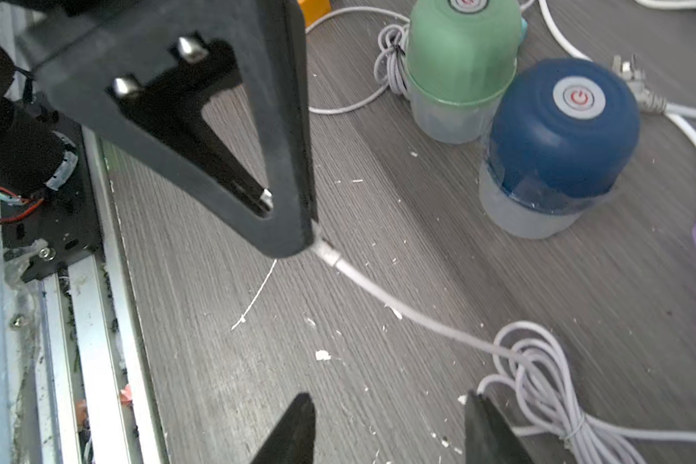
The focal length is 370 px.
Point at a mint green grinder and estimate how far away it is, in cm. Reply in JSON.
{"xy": [464, 36], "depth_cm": 25.1}
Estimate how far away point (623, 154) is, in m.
0.208
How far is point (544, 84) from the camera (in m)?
0.219
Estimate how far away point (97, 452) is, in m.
0.254
